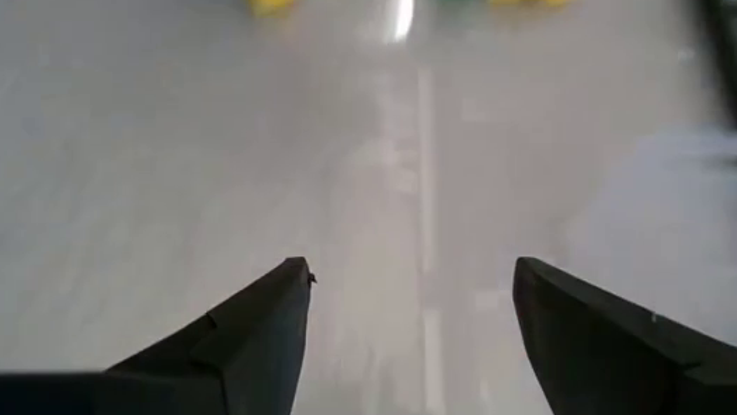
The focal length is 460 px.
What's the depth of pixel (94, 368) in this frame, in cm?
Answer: 23 centimetres
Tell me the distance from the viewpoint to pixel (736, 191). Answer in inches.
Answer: 11 inches
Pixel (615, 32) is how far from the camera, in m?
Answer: 0.35 metres
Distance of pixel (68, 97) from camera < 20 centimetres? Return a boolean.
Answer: false
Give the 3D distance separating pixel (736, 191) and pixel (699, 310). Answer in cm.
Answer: 8 centimetres
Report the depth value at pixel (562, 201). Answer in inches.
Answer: 11 inches
